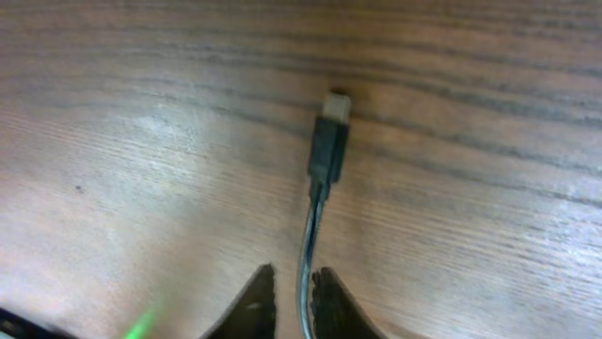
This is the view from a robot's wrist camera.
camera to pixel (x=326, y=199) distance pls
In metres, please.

0.108 m

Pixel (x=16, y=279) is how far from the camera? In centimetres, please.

29.6 cm

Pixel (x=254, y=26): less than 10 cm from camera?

Yes

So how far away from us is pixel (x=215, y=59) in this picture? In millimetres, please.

96 mm

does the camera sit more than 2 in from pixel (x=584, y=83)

Yes

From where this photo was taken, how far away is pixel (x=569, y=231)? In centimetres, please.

8.4 cm

